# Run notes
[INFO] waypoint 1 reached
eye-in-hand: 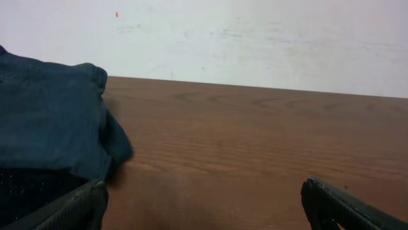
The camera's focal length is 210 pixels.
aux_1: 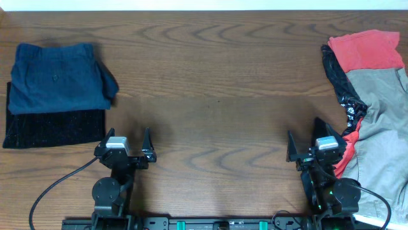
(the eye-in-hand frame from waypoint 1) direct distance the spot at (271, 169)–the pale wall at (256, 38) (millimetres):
367
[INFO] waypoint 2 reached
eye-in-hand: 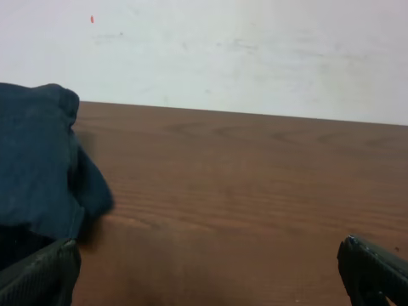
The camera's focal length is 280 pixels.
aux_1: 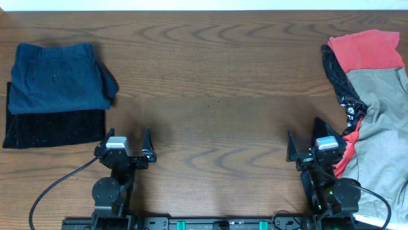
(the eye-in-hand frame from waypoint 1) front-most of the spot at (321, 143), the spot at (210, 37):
spot at (321, 143)
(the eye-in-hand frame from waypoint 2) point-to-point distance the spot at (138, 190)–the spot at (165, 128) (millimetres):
186
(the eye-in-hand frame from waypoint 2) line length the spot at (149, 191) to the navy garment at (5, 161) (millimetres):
173
